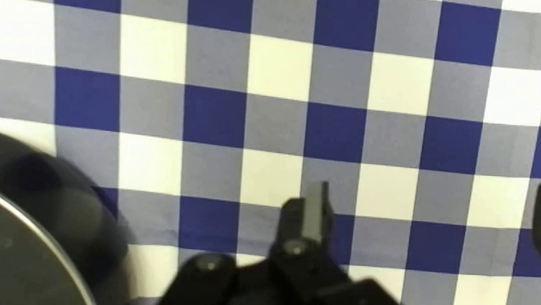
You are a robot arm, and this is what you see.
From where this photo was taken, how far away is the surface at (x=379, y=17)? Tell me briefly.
Roughly 35.8 centimeters.
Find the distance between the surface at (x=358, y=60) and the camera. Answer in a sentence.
It's about 36.6 centimeters away.
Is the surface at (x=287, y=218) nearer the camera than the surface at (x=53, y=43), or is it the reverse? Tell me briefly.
The surface at (x=287, y=218), by the look of it.
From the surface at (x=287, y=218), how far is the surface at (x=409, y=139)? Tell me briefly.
About 25.5 centimeters, straight-line.
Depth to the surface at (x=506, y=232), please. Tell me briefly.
Looks like 39.1 centimeters.
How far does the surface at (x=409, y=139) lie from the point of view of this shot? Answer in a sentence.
That's 37.7 centimeters.
